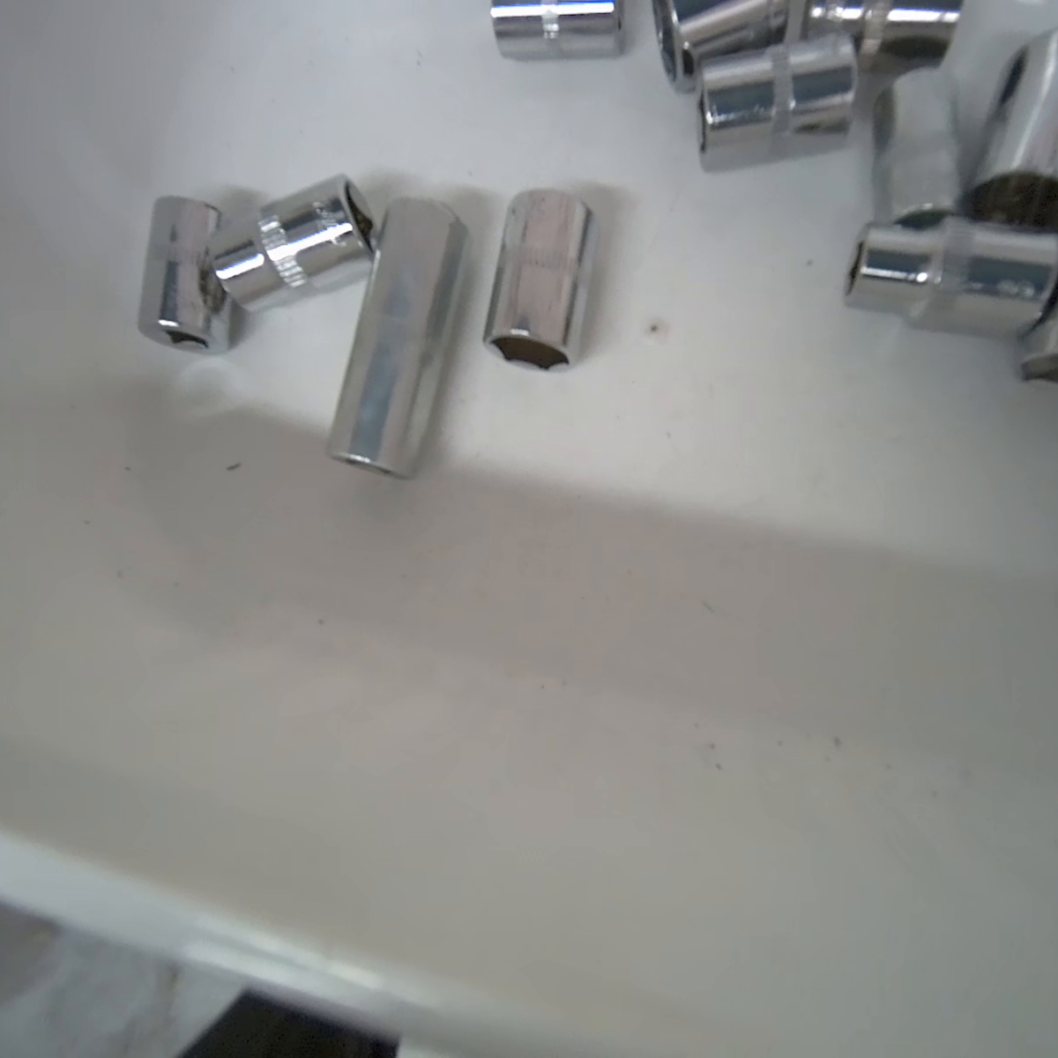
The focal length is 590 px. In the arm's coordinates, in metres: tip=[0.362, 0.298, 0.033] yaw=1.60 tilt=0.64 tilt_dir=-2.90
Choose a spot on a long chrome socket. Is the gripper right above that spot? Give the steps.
Long chrome socket: pixel (399, 354)
Going straight down, the gripper lands at: (605, 835)
Gap right in the picture ≈ -0.037 m
Gap up in the picture ≈ 0.082 m
Picture right, in the arm's axes = (cos(yaw), sin(yaw)) = (cos(1.60), sin(1.60)) = (-0.029, 1.000)
Picture up, in the arm's axes = (-sin(yaw), cos(yaw)) = (-1.000, -0.029)
Move = gap right × picture right + gap up × picture up = -0.037 × (-0.029, 1.000) + 0.082 × (-1.000, -0.029) = (-0.081, -0.039) m
Target = tip + move = (0.362, 0.298) + (-0.081, -0.039) = (0.281, 0.259) m
Length of the move = √((-0.081)² + (-0.039)²) = 0.090 m
Lined up (within 0.02 m)? 0.090 ≥ 0.02, so no
